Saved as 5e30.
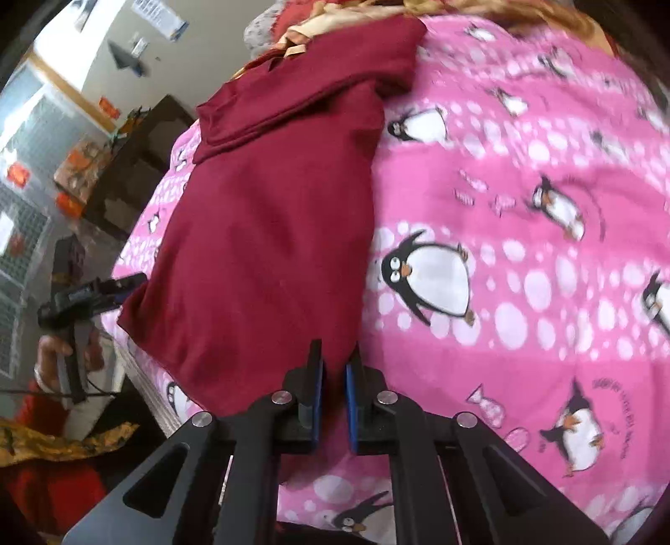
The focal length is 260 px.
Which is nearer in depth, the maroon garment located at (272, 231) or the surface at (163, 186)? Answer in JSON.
{"result": "maroon garment located at (272, 231)"}
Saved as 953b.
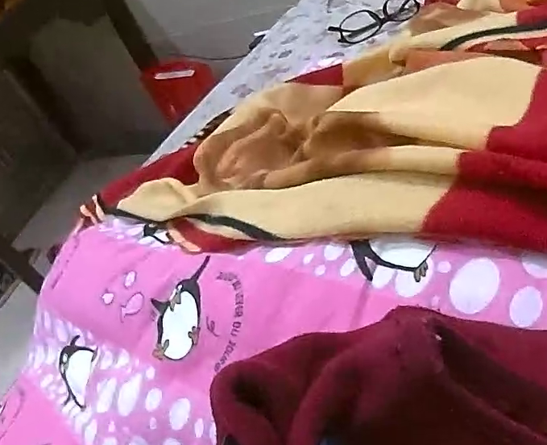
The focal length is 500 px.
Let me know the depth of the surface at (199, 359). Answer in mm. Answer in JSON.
{"result_mm": 230}
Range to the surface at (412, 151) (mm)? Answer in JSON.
{"result_mm": 212}
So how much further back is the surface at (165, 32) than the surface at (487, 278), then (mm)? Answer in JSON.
{"result_mm": 1352}
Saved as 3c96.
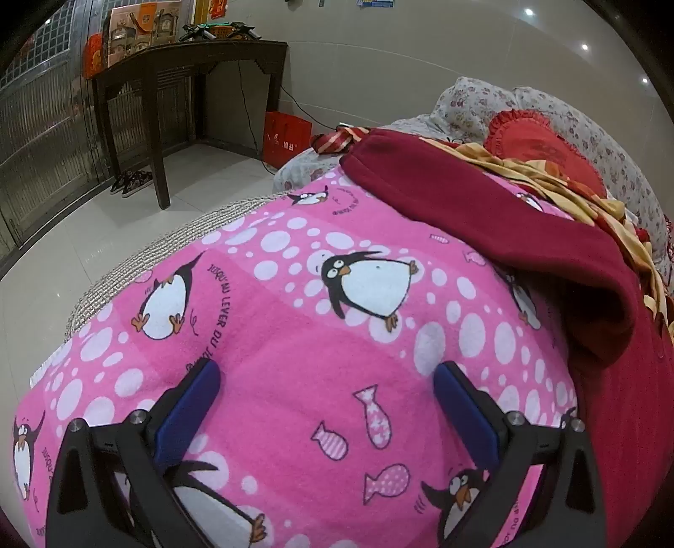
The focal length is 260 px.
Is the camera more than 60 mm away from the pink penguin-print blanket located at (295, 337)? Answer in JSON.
{"result": true}
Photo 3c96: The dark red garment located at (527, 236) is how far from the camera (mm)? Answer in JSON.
{"result_mm": 161}
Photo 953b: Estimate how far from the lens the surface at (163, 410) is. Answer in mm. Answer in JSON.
{"result_mm": 228}
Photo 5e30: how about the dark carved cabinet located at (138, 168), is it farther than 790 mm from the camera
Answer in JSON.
{"result": true}
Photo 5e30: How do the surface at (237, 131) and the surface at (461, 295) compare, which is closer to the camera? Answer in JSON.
{"result": "surface at (461, 295)"}
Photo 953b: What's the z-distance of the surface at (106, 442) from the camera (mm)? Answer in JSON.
{"result_mm": 241}
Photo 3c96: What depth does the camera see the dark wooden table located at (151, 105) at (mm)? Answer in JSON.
{"result_mm": 644}
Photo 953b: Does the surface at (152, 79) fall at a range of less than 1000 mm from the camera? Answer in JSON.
{"result": false}
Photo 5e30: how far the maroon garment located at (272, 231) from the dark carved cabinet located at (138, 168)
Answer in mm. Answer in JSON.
{"result_mm": 2659}
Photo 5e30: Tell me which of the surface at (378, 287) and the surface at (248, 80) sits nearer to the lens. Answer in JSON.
{"result": "surface at (378, 287)"}
